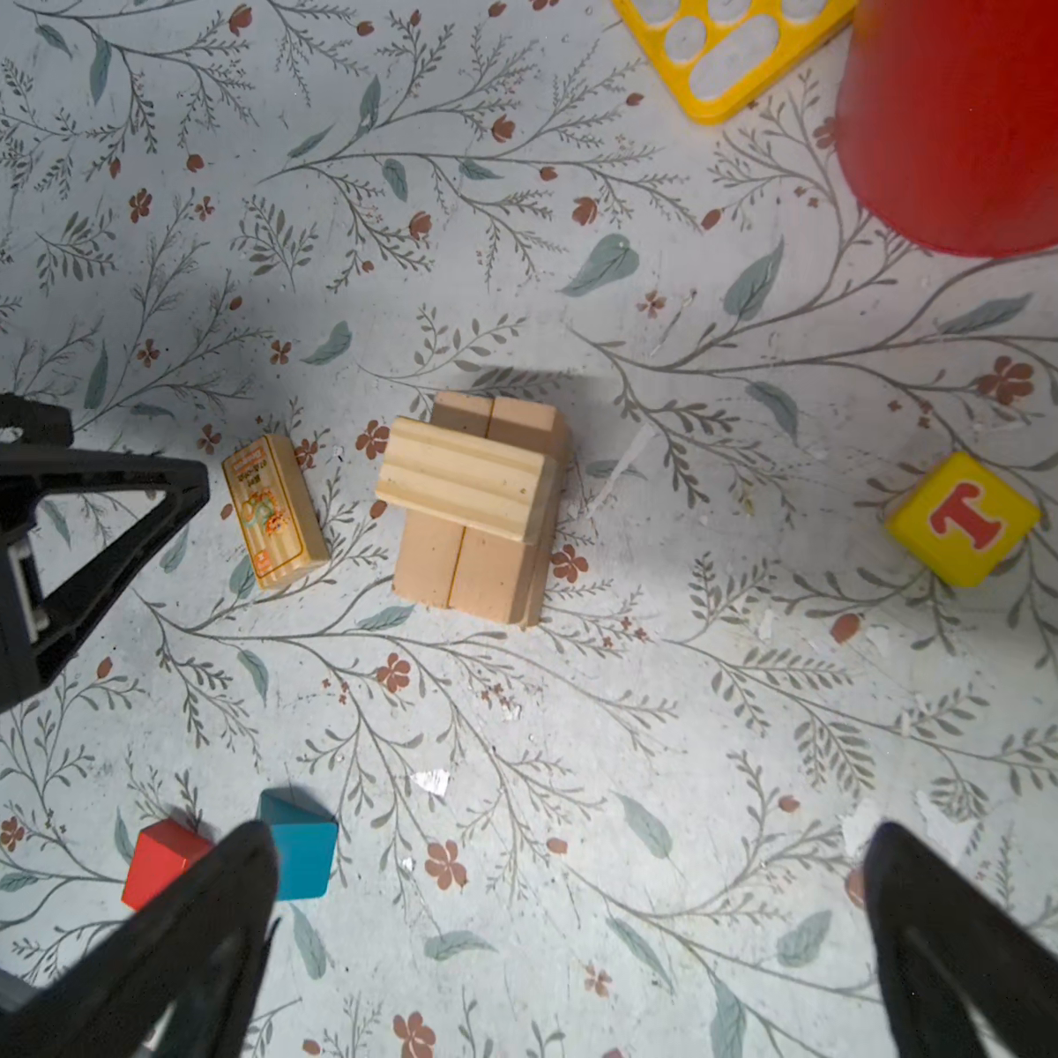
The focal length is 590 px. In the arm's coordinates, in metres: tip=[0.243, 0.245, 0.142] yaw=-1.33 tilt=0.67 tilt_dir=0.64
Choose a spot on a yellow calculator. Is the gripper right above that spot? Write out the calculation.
Yellow calculator: pixel (717, 46)
Going straight down, the gripper lands at: (671, 716)
Gap right in the picture ≈ 0.026 m
Gap up in the picture ≈ 0.236 m
Picture right, in the arm's axes = (cos(yaw), sin(yaw)) = (cos(-1.33), sin(-1.33)) = (0.238, -0.971)
Picture up, in the arm's axes = (-sin(yaw), cos(yaw)) = (0.971, 0.238)
Move = gap right · picture right + gap up · picture up = 0.026 · (0.238, -0.971) + 0.236 · (0.971, 0.238) = (0.235, 0.031) m
New position = tip + move = (0.243, 0.245) + (0.235, 0.031) = (0.478, 0.276) m
Distance to move = √(0.235² + 0.031²) = 0.237 m
Lined up (within 0.02 m)? 0.237 ≥ 0.02, so no
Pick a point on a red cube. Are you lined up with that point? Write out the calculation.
Red cube: pixel (164, 853)
Going straight down, the gripper lands at: (671, 716)
Gap right in the picture ≈ -0.219 m
Gap up in the picture ≈ -0.062 m
Picture right, in the arm's axes = (cos(yaw), sin(yaw)) = (cos(-1.33), sin(-1.33)) = (0.238, -0.971)
Picture up, in the arm's axes = (-sin(yaw), cos(yaw)) = (0.971, 0.238)
Move = gap right · picture right + gap up · picture up = -0.219 · (0.238, -0.971) + (-0.062) · (0.971, 0.238) = (-0.112, 0.198) m
New position = tip + move = (0.243, 0.245) + (-0.112, 0.198) = (0.131, 0.443) m
Distance to move = √((-0.112)² + 0.198²) = 0.227 m
Lined up (within 0.02 m)? 0.227 ≥ 0.02, so no
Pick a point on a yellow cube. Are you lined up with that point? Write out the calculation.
Yellow cube: pixel (964, 519)
Going straight down, the gripper lands at: (671, 716)
Gap right in the picture ≈ 0.094 m
Gap up in the picture ≈ 0.062 m
Picture right, in the arm's axes = (cos(yaw), sin(yaw)) = (cos(-1.33), sin(-1.33)) = (0.238, -0.971)
Picture up, in the arm's axes = (-sin(yaw), cos(yaw)) = (0.971, 0.238)
Move = gap right · picture right + gap up · picture up = 0.094 · (0.238, -0.971) + 0.062 · (0.971, 0.238) = (0.083, -0.077) m
New position = tip + move = (0.243, 0.245) + (0.083, -0.077) = (0.326, 0.168) m
Distance to move = √(0.083² + (-0.077)²) = 0.113 m
Lined up (within 0.02 m)? 0.113 ≥ 0.02, so no
